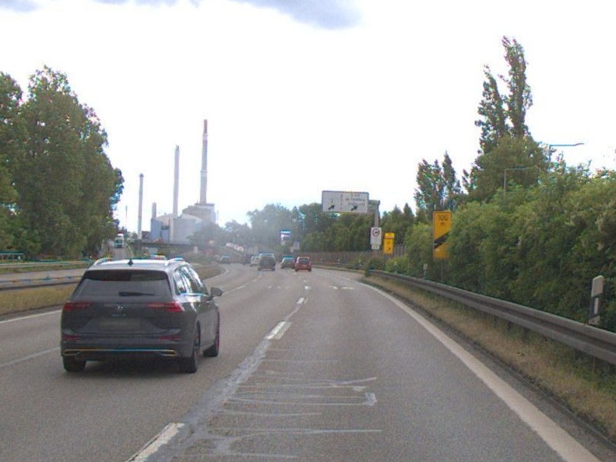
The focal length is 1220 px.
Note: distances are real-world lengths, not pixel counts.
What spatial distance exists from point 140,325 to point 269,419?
352cm

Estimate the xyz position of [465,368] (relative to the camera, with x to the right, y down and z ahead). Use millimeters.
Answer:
(2286, 1901, 17579)

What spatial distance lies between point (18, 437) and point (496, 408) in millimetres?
4914

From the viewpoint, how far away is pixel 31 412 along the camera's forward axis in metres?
12.1

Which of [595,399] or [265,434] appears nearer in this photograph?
[265,434]

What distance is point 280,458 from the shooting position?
9418mm

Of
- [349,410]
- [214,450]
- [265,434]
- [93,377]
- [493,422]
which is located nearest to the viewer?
[214,450]

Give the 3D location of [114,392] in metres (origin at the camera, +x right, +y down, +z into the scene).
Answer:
(-2.20, 1.77, 14.09)

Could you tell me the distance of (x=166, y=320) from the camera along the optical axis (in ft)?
48.6

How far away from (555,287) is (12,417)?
10324 millimetres

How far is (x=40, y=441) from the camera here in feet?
34.1

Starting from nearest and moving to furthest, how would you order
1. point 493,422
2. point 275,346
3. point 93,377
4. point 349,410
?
point 493,422 < point 349,410 < point 93,377 < point 275,346

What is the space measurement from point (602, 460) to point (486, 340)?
11684 mm

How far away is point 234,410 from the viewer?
40.8ft

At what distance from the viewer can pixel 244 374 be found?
53.2 feet

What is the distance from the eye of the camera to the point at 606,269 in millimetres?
16540

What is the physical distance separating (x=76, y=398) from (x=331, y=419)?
3.27m

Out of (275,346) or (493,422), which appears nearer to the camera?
(493,422)

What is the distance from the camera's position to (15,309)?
106ft

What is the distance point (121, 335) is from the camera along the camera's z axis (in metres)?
14.7

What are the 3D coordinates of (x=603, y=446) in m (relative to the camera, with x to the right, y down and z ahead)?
(2.47, 1.72, 10.05)

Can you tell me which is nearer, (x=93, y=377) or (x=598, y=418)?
(x=598, y=418)

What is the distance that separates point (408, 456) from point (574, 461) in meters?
1.27
